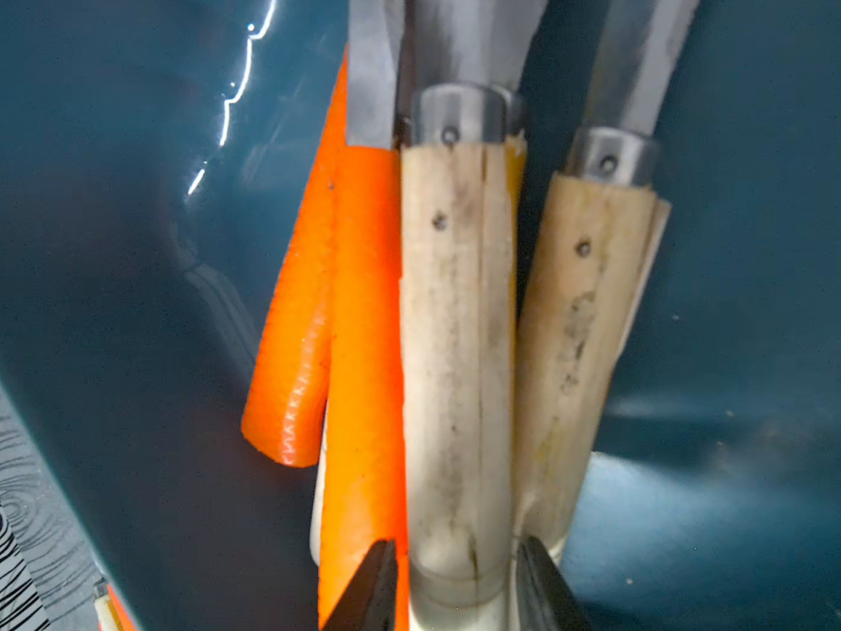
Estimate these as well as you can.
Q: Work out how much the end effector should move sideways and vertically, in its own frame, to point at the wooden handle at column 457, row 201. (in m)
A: You'd move 0.001 m left and 0.076 m up.
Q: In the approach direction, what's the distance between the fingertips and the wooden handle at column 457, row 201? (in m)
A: 0.005 m.
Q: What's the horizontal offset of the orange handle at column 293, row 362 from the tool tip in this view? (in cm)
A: Approximately 5.3 cm left.
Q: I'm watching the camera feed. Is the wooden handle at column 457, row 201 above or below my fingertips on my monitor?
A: In the image, the wooden handle at column 457, row 201 is above the fingertips.
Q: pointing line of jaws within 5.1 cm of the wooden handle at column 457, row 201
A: No
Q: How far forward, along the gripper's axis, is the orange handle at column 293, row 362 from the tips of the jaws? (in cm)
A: 4.8 cm along the approach axis.
